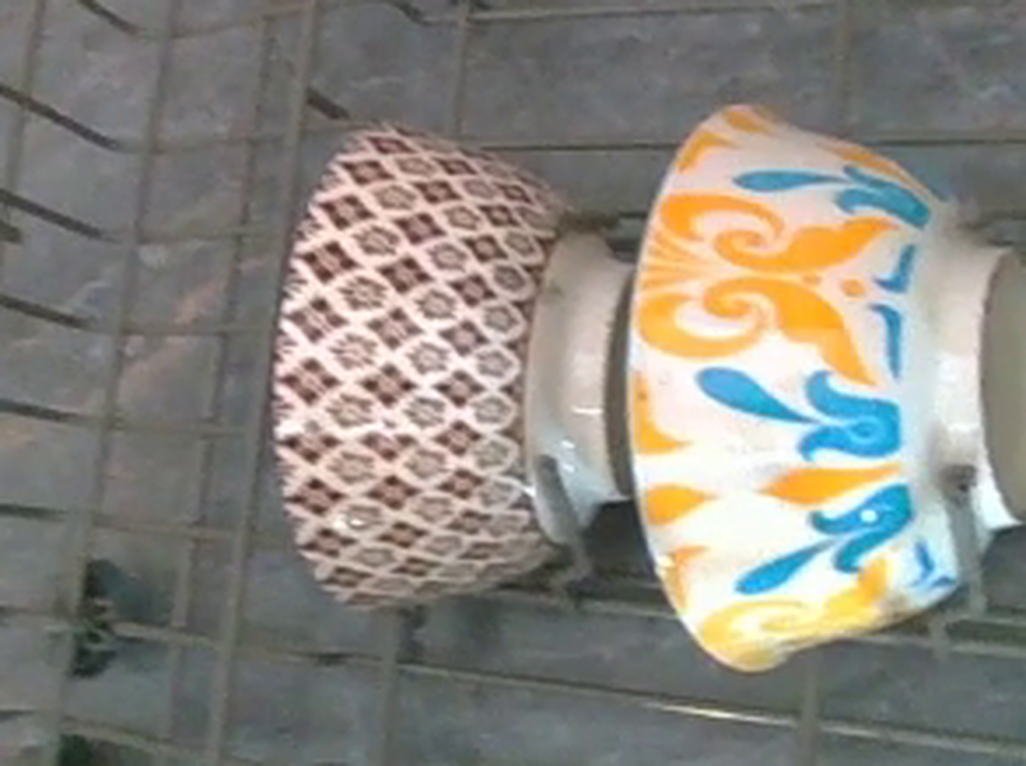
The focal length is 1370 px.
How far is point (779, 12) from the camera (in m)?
0.406
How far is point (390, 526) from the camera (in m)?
0.289
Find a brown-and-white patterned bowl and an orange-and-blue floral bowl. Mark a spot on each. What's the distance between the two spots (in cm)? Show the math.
Brown-and-white patterned bowl: at (425, 236), depth ≈ 29.0 cm
Orange-and-blue floral bowl: at (838, 376), depth ≈ 24.7 cm
Gap across the image ≈ 8.0 cm
Depth gap = 29.0 - 24.7 = 4.3 cm
Distance = sqrt(gap across the image^2 + depth gap^2) = sqrt(8.0^2 + 4.3^2) = 9.1 cm
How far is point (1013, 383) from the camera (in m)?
0.268
